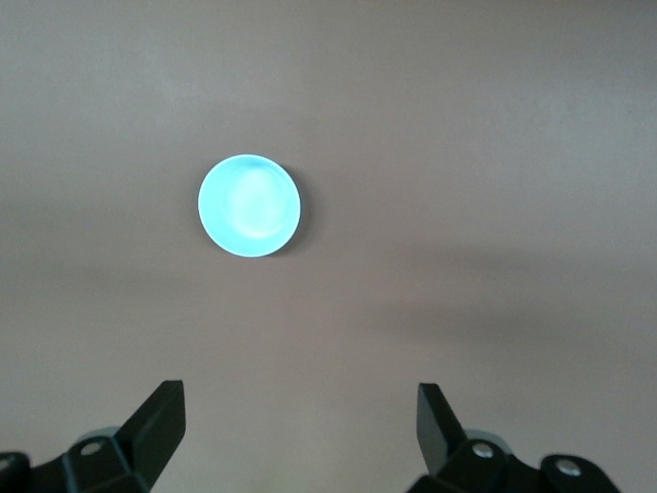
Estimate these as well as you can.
what depth is the spot at x=509, y=319 at
In millimetres, please. 533 mm
How far away from the viewer does the spot at x=538, y=101 sit, in millimetres? 471 mm
Which is farther from the spot the photo was taken from, the spot at x=595, y=450 or the spot at x=209, y=173? The spot at x=595, y=450
What's the range from the camera to the spot at x=588, y=117, in millimetres? 474 mm
How far would I have to move to get from the spot at x=595, y=450 to the spot at x=209, y=173 in a straight line, in millimetres? 656 mm
If you stretched a string from the spot at x=509, y=319 straight to the spot at x=538, y=101, how long would it be, in millimetres? 279 mm
